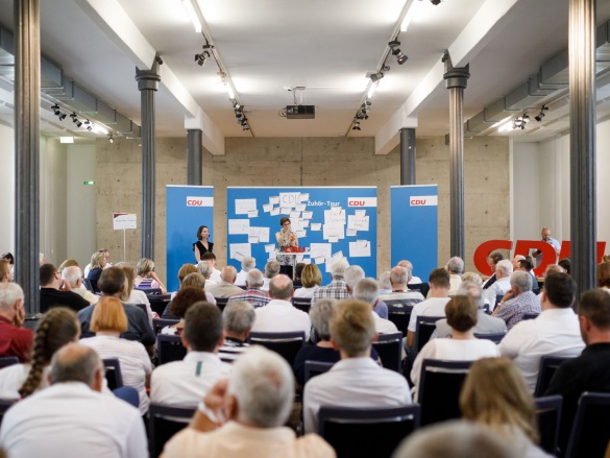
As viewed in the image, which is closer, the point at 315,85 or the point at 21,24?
the point at 21,24

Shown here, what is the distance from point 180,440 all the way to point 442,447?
3.87 ft

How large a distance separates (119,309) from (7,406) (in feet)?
3.60

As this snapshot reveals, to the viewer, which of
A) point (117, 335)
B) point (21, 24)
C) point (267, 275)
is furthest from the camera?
point (267, 275)

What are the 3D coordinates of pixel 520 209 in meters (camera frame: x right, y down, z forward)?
(6.28, -0.58, 20.75)

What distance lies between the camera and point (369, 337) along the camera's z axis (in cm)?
311

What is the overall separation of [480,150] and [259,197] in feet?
27.1

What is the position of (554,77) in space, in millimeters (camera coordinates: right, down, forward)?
(4094, -2485, 11728)

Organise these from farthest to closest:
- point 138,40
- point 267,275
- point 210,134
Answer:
1. point 210,134
2. point 138,40
3. point 267,275

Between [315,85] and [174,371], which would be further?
[315,85]

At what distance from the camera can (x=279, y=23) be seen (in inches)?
393

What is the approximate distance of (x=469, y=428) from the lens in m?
1.08

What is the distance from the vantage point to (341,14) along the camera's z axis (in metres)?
9.62

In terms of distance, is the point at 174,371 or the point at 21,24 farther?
the point at 21,24

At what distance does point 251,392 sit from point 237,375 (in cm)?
8

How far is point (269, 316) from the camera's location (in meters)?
5.42

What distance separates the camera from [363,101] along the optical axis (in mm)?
15692

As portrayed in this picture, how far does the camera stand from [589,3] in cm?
671

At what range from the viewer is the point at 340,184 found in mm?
20860

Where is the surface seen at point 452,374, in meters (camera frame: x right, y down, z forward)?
(0.76, 0.75, 3.66)

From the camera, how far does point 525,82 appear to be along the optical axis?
13.6m

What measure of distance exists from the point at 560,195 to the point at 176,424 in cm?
1805

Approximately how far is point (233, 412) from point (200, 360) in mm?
1168
